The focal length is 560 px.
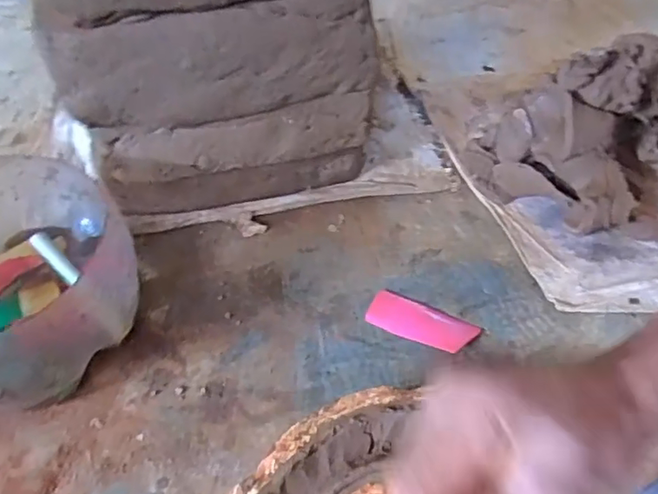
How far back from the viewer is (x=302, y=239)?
0.65m

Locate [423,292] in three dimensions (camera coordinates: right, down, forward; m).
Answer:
(0.100, 0.048, 0.590)

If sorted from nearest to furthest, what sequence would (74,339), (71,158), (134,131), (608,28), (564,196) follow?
(74,339), (134,131), (564,196), (71,158), (608,28)

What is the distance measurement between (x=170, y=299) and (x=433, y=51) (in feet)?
1.98

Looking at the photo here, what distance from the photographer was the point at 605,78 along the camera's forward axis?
0.64 meters

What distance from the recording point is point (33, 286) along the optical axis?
0.57 meters

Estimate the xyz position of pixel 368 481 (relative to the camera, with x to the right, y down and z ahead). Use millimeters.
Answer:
(29, 169, 395)

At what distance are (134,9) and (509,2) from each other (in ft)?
2.53

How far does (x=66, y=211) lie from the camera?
61.1cm

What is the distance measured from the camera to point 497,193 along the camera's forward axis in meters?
0.68

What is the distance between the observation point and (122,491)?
1.485ft

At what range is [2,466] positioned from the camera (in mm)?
472

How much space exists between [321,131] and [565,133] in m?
0.28

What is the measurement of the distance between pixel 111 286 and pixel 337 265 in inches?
9.17

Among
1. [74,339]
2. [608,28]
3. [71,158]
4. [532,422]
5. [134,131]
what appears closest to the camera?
[532,422]

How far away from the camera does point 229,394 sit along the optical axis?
51.4 centimetres

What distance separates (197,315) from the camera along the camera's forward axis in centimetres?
57.9

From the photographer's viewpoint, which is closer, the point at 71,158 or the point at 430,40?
the point at 71,158

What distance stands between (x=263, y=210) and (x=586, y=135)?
38.3cm

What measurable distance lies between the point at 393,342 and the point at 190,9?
13.73 inches

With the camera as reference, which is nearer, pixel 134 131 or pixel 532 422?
pixel 532 422

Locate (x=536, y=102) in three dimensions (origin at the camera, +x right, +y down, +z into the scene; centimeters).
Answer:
(24.4, -17.0, 66.8)

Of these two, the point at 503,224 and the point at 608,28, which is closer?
the point at 503,224
